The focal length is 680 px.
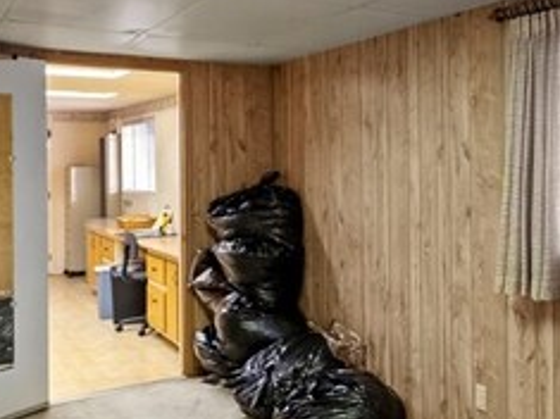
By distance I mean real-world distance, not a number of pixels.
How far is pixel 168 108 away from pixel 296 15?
4.57 meters

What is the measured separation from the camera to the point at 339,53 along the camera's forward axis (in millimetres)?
4227

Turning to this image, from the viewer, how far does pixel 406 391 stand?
3.69 m

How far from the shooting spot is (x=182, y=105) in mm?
4943

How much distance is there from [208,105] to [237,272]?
1206 mm

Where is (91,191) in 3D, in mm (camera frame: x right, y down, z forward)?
(-2380, -268, 10162)

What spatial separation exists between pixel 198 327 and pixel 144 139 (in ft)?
13.9

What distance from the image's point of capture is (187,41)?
413 centimetres

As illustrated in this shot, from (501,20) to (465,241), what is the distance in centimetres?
106

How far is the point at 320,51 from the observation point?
14.4ft

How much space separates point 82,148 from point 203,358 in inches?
240

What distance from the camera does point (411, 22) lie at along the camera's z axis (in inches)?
131

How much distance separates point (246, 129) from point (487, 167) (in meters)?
2.45

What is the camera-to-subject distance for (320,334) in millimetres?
4379

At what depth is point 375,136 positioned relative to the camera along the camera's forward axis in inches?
152

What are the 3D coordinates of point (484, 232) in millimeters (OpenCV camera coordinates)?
(943, 106, 3016)

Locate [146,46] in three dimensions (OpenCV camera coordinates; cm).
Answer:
(-73, -98, 433)

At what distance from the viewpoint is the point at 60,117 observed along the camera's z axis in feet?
33.6
